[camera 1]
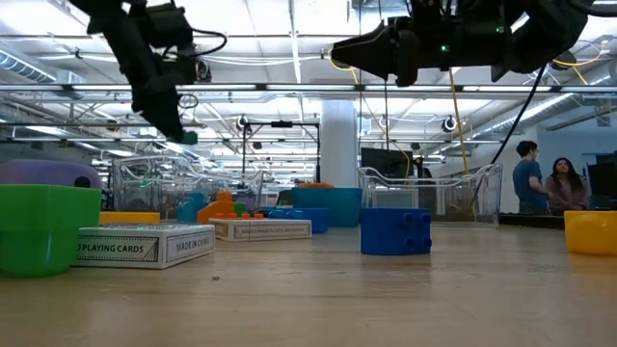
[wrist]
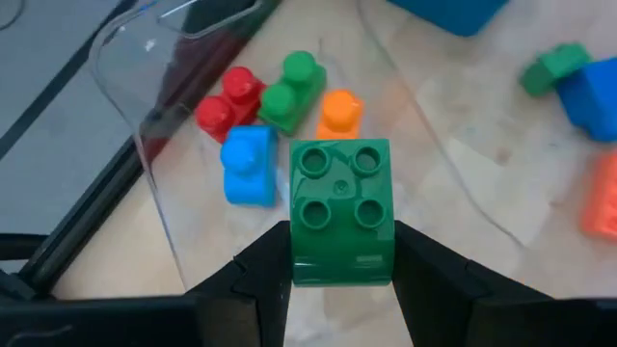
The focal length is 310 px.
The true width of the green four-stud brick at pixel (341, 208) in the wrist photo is 1.2 inches.
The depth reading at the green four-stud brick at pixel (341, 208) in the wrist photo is 3.7 inches.
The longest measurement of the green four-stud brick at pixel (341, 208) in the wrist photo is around 1.7 inches.
